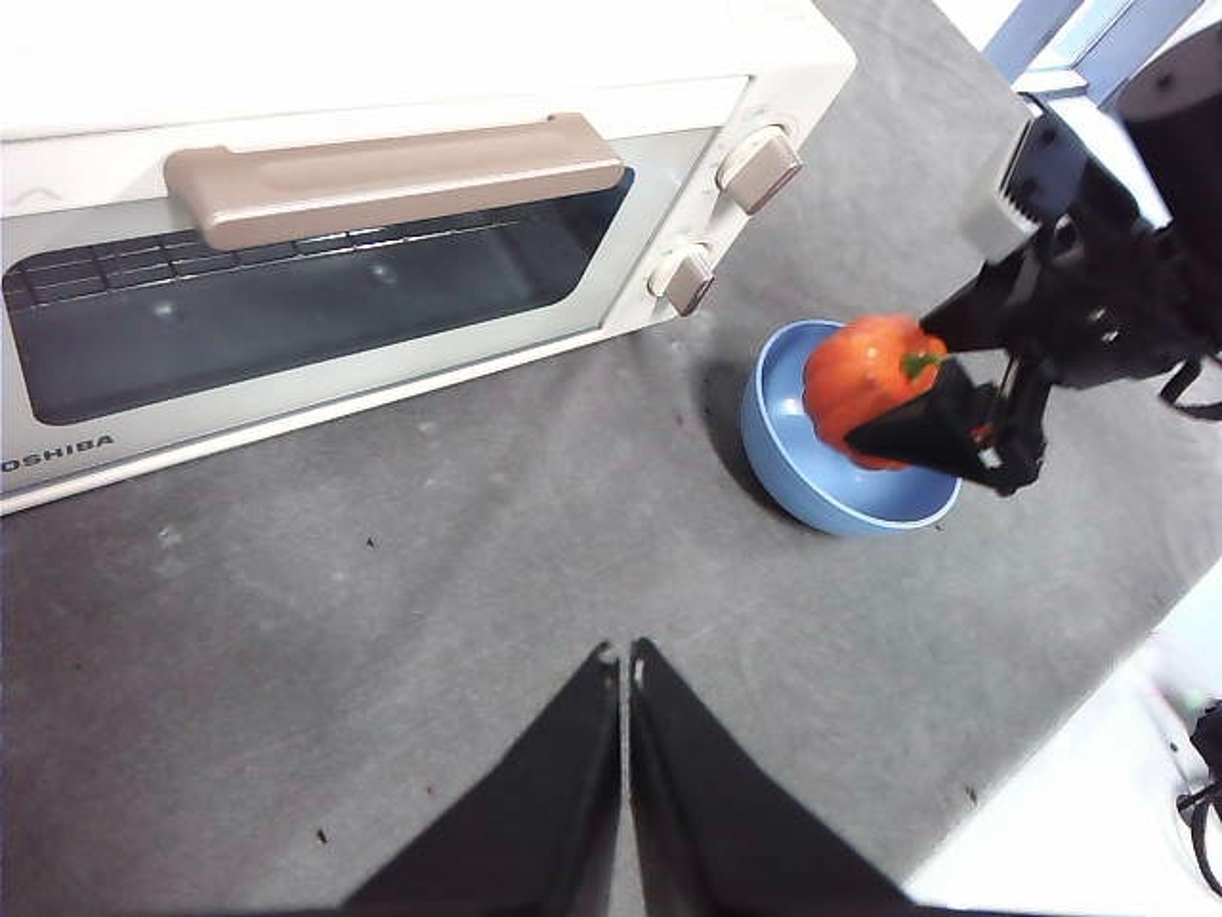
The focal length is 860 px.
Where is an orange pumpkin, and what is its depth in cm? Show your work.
Pixel: (881, 362)
Edges: (841, 450), (891, 316)
Apparent span = √((891 − 841)² + (450 − 316)²) = 143 px
True span ≈ 7.0 cm
Depth = focal length × true span / apparent span = 860 × 7.0 / 143 = 42.1 cm
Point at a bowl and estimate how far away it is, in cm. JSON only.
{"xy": [919, 505], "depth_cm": 48.0}
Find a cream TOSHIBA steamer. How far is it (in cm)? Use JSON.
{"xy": [287, 218], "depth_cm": 22.8}
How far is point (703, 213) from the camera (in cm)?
41.1
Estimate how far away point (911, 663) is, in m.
0.478
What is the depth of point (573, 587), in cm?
41.9
